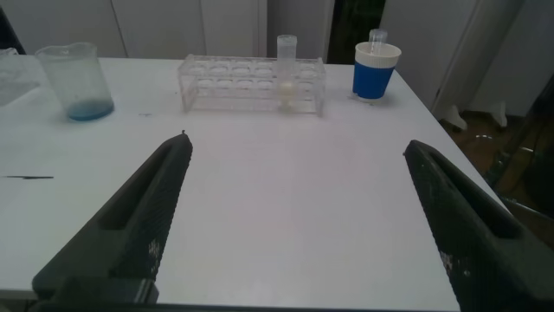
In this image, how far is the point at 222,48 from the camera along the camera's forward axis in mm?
1255

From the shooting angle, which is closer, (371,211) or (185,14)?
(371,211)

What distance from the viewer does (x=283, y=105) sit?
0.48 meters

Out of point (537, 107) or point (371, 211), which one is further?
point (537, 107)

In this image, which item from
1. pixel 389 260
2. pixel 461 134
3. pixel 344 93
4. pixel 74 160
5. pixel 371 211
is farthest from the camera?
pixel 461 134

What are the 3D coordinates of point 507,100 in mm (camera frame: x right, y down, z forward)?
(1473, -370, 1756)

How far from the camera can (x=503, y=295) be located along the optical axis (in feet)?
0.21

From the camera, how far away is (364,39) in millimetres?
2560

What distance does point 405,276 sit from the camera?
0.27m

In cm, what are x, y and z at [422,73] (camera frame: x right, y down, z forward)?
(81.0, -46.7, 152.6)

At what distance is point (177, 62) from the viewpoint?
25.68 inches

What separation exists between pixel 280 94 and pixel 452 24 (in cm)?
134.1

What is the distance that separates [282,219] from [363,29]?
2651mm

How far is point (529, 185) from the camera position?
4.300 ft

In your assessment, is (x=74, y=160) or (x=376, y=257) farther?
(x=74, y=160)

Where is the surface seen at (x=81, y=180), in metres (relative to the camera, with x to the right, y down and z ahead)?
(-0.245, 0.028, 0.352)

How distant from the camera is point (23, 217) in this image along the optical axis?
0.31 m

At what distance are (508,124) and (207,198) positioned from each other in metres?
2.14

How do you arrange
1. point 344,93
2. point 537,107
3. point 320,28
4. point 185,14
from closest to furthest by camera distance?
point 344,93
point 537,107
point 320,28
point 185,14

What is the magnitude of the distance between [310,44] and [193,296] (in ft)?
3.85

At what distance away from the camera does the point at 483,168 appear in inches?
57.49

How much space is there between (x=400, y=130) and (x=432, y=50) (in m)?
1.27

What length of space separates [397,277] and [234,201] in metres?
0.19
